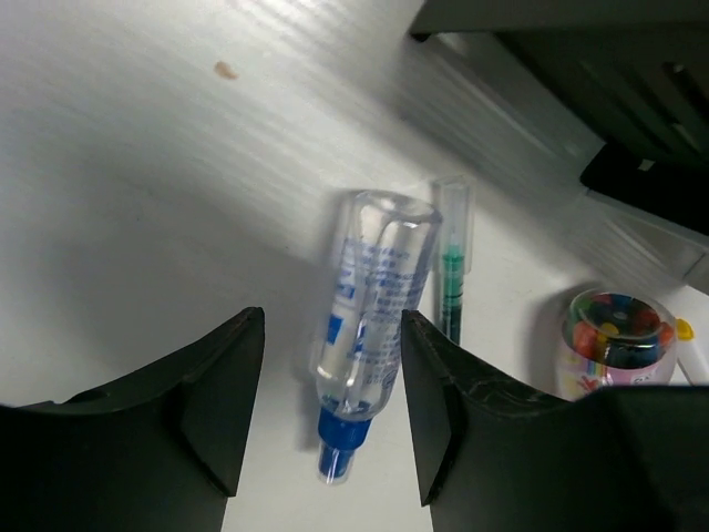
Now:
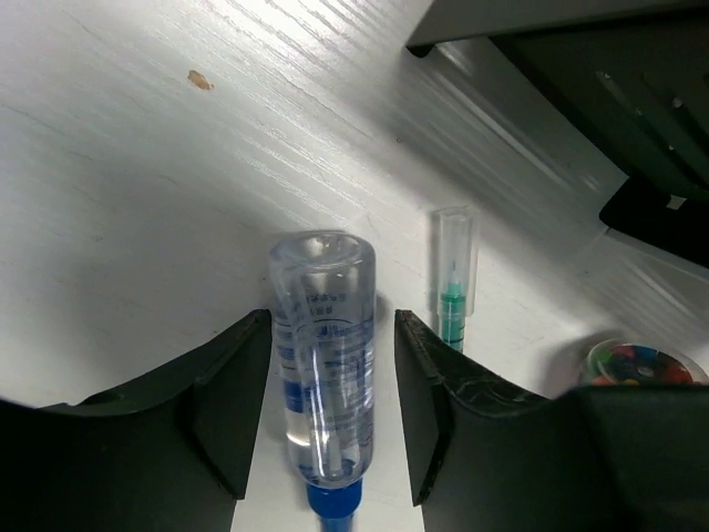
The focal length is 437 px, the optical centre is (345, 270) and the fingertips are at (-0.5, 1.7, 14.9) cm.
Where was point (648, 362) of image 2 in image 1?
[623, 308]
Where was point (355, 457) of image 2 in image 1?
[374, 395]
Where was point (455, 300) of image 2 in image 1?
[455, 260]
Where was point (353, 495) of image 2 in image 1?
[361, 432]
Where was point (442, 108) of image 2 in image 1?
[441, 87]
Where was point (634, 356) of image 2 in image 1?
[611, 303]
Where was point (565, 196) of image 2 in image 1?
[550, 162]
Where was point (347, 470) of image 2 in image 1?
[362, 408]
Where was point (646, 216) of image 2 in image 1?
[621, 178]
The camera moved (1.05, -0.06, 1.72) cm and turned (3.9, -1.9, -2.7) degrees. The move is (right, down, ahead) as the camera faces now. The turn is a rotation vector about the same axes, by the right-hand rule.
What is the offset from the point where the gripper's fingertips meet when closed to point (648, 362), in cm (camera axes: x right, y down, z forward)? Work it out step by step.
In image 1: (623, 308)
Lens distortion: small
With the camera's turn undone = (623, 308) rotated by (-3.9, 1.9, 2.7) degrees = (644, 353)
Parallax in y = 353 - 362 = -9 px, too small to triangulate
Depth by eye ≈ 17.0 cm
Right of the camera ≈ 12.0 cm
Down from the camera ≈ 3.7 cm
From the fingertips = (right, down, depth) - fingertips = (12.0, 3.7, 17.0) - (-0.5, 1.7, 14.9) = (12.5, 2.0, 2.1) cm
Would the fingertips close on that exact spot? no
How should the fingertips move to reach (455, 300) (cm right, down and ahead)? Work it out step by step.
In image 1: (455, 260)
Lens distortion: small
With the camera's turn undone = (455, 260) rotated by (-3.9, 1.9, 2.7) degrees = (470, 295)
Parallax in x = 470 - 455 = 15 px
Pixels from centre = 470 - 345 = 125 px
Depth = (focal length · move right - pixels from centre · move ahead) / parallax = (437 · 1.05 - 125 · 1.72) / 15 = (458.85 - 215) / 15 = 243.85 / 15 = 16.3 cm
Right of the camera = (x - centre x) · depth / focal length = (455 - 345) · 16.3 / 437 = 4.1 cm
Down from the camera = (y - centre y) · depth / focal length = (300 - 270) · 16.3 / 437 = 1.1 cm
From the fingertips = (right, down, depth) - fingertips = (4.1, 1.1, 16.3) - (-0.5, 1.7, 14.9) = (4.6, -0.6, 1.4) cm
Would the fingertips close on that exact spot? maybe
